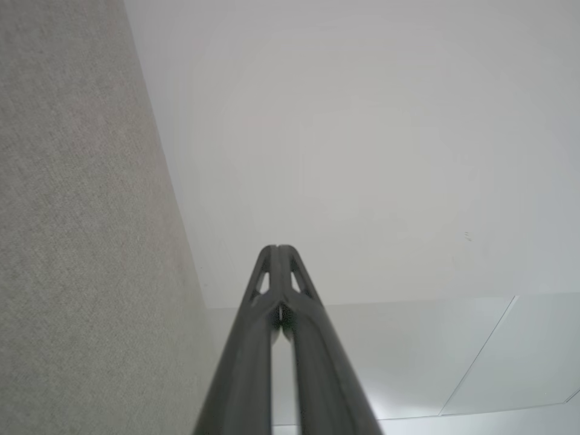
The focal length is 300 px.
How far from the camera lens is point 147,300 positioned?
0.326m

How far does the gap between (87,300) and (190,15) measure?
0.442 metres

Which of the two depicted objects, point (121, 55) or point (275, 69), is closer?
point (121, 55)

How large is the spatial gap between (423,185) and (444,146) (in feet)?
0.285

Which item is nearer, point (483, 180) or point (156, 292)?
point (156, 292)

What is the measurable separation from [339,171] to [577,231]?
0.561 meters

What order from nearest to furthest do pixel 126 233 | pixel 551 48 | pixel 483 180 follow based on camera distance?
pixel 126 233
pixel 551 48
pixel 483 180

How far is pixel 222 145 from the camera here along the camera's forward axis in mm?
595

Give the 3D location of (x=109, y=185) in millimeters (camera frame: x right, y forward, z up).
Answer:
(-158, 256, 28)

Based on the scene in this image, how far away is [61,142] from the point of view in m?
0.200

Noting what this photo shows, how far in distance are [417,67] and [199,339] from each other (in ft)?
2.000

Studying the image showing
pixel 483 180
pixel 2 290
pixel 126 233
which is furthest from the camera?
pixel 483 180

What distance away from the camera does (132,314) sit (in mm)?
290

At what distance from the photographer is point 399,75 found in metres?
0.502

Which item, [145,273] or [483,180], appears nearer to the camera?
[145,273]

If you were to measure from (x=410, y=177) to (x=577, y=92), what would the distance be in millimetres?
291

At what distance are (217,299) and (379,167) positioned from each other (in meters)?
0.584

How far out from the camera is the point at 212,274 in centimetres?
81.5

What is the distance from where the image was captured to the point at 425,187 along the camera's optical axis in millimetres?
618

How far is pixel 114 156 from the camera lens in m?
0.268

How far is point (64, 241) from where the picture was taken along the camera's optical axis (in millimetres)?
200

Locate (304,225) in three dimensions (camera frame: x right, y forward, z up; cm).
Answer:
(3.7, 70.7, -1.7)

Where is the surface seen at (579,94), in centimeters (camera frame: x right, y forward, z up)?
(47.7, 47.7, 20.2)
